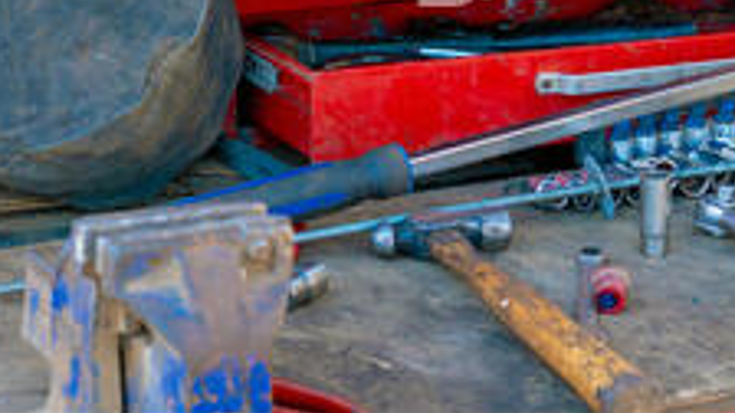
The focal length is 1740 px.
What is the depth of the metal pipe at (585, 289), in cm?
205.1
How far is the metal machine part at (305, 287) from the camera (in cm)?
209.8
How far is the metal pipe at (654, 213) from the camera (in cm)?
224.6
